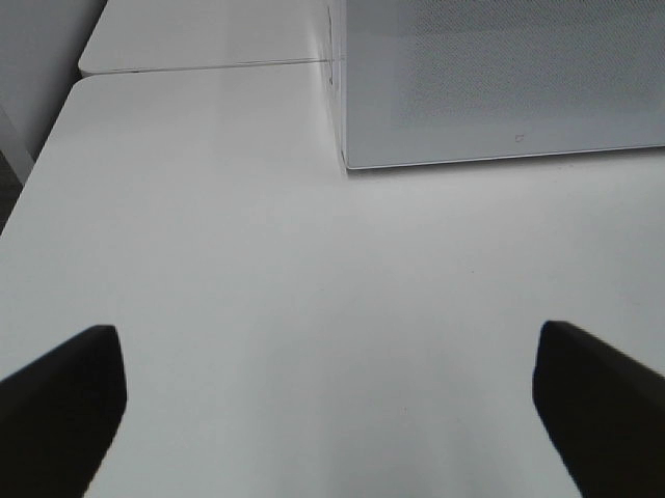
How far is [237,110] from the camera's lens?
634 millimetres

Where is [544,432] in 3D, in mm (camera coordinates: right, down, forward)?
(147, 141, 354)

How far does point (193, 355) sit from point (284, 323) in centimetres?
7.5

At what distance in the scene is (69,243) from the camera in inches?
19.59

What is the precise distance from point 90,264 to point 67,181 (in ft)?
0.439

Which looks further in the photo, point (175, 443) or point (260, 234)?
point (260, 234)

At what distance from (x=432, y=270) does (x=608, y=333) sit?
0.466 ft

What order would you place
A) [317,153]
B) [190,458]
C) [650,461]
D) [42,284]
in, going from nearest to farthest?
[650,461]
[190,458]
[42,284]
[317,153]

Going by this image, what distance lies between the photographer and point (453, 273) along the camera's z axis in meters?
0.449

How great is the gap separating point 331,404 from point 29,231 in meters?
0.351

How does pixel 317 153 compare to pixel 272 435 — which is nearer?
pixel 272 435

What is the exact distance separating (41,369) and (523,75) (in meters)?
0.458

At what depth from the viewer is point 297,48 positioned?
72.9 cm

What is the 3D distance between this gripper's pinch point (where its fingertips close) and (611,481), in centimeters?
6.0

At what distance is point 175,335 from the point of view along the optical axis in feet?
1.382

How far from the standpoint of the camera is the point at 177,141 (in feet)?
1.959

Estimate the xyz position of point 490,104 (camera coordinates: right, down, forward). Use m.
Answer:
(0.150, -0.114, 0.481)

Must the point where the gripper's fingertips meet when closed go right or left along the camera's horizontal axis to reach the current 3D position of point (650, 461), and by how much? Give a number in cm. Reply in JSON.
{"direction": "right", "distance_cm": 5.2}

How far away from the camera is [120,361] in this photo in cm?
11.7

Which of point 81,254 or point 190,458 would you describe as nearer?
point 190,458

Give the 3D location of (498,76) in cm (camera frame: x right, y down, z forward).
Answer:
(14.9, -13.4, 45.9)

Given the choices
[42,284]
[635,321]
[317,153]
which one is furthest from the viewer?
[317,153]

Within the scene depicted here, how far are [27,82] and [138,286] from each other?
1.077 feet

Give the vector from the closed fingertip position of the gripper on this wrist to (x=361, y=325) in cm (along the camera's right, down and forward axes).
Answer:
(2.5, 4.9, 29.8)

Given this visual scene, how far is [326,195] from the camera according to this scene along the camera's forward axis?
0.523m

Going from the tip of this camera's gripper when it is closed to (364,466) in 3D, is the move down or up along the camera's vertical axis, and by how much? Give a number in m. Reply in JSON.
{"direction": "down", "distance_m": 0.129}

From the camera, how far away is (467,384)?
38.0 cm
